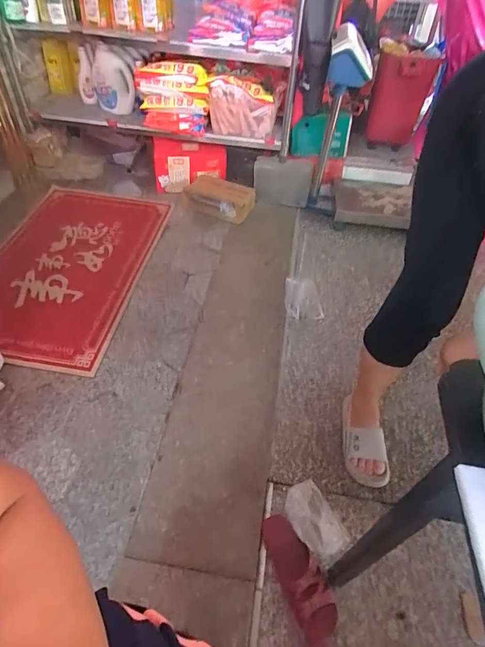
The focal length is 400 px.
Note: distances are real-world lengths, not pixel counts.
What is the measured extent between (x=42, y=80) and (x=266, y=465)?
209.5cm

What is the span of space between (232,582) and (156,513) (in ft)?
0.74

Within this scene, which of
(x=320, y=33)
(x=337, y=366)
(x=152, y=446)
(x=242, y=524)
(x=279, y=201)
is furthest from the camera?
(x=279, y=201)

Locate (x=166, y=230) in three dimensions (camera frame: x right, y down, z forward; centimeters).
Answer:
(-32.5, -39.6, 169.9)

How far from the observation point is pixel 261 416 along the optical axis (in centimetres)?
111.5

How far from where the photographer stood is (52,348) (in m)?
1.23

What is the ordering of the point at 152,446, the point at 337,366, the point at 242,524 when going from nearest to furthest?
the point at 242,524, the point at 152,446, the point at 337,366

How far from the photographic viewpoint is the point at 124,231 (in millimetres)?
1708

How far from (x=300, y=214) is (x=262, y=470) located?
4.067 feet

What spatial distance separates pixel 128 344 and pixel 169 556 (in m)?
0.63

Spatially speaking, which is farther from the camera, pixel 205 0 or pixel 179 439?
pixel 205 0

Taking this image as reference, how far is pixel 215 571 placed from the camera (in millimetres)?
853

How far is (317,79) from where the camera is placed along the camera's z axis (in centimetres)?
150.9

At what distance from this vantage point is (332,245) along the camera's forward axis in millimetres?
1790

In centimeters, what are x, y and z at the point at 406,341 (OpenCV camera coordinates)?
(37.6, 4.2, 90.9)

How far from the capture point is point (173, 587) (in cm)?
83.5

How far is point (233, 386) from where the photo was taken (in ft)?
3.87

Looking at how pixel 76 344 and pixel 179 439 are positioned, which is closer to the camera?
pixel 179 439

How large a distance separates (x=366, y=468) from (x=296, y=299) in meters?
0.62

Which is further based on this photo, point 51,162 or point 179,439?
point 51,162

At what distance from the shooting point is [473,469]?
0.871 feet

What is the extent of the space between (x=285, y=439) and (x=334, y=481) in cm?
16.1

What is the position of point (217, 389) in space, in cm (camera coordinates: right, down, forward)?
(-7.2, 19.4, 116.5)
